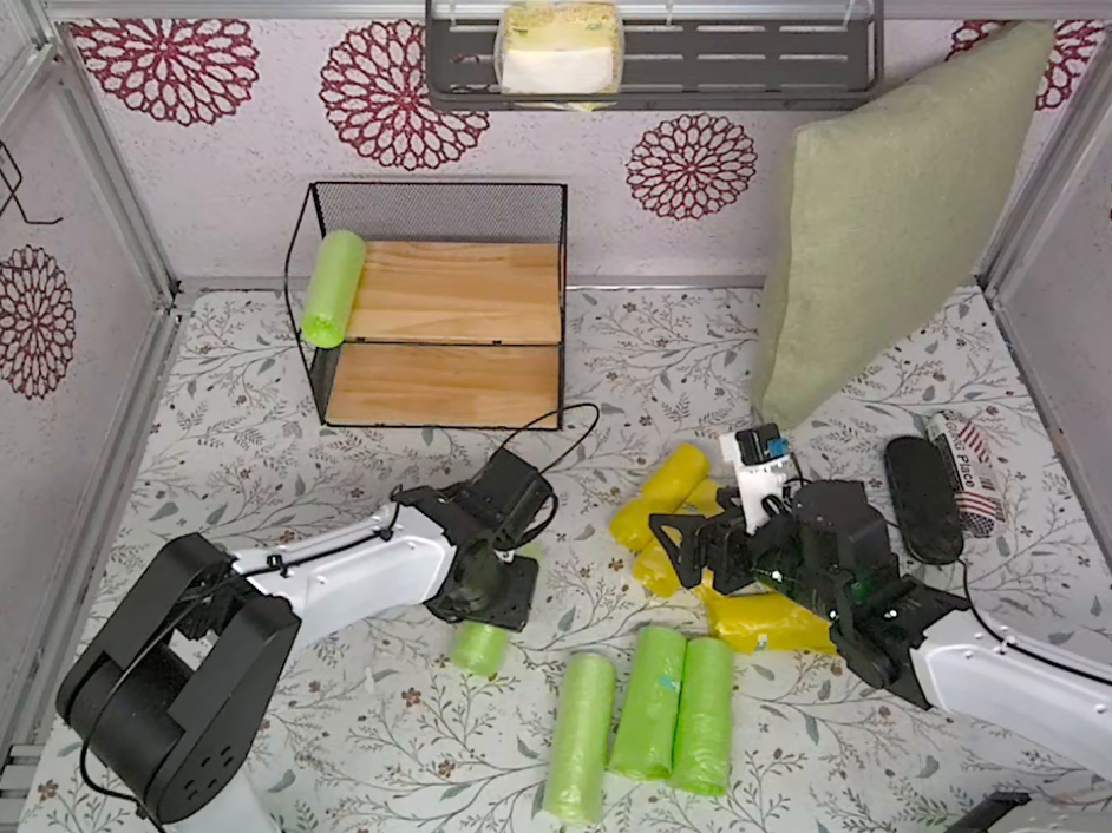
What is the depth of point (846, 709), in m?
0.865
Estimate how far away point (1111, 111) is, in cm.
103.6
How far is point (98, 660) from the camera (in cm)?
48.2
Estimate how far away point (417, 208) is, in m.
1.172
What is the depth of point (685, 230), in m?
1.231
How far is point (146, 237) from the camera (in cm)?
119.0
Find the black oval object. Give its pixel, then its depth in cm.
(930, 463), 103.3 cm
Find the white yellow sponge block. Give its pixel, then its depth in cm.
(550, 52), 92.4 cm
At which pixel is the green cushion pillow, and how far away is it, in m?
(895, 192), 0.859 m
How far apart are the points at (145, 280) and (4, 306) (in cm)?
31.8
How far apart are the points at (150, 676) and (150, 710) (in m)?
0.022
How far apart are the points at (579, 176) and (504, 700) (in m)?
0.649
